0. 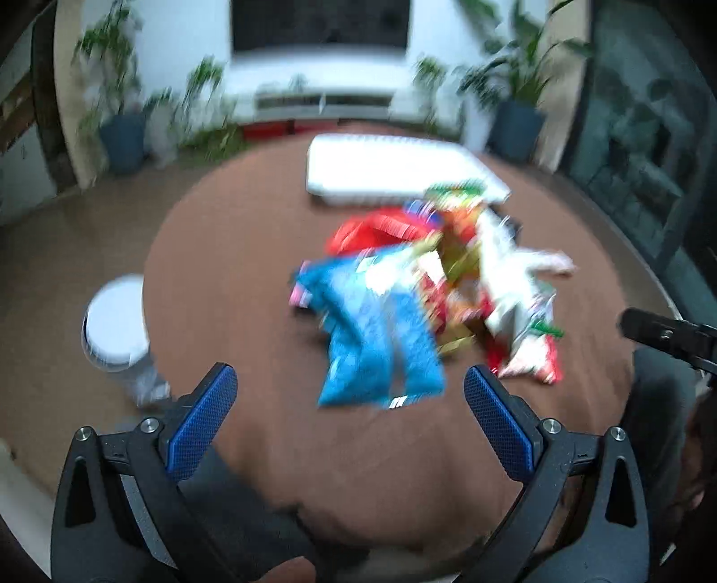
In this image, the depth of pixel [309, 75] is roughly 154.5 centimetres.
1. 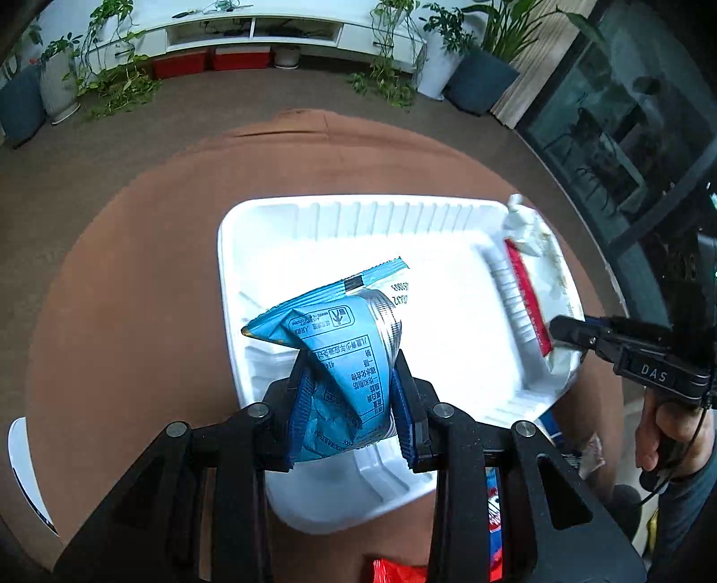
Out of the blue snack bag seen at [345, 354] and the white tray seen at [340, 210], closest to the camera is the blue snack bag.
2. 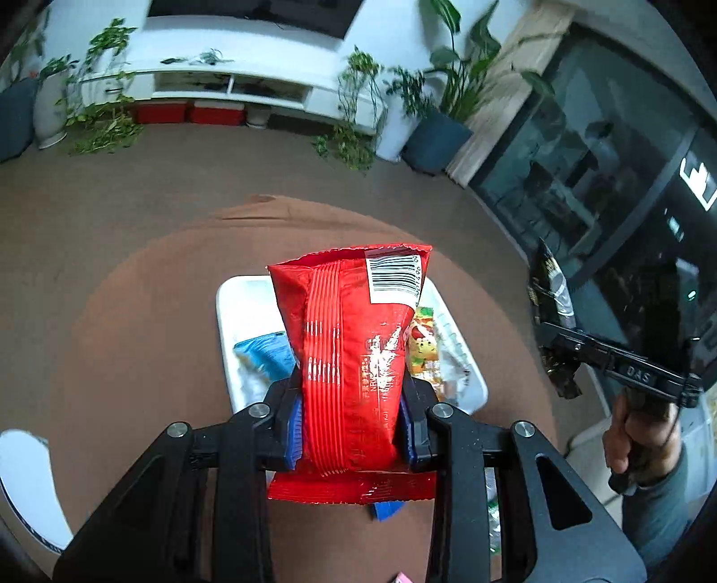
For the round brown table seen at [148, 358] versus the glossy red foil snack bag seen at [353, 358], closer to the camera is the glossy red foil snack bag.
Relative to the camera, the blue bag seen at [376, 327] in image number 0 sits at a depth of 17.7 centimetres.
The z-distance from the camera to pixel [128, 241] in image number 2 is 76.9 centimetres.
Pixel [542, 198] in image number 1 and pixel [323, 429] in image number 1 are 208.3 centimetres apart.
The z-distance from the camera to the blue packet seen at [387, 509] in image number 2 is 21.0 centimetres.
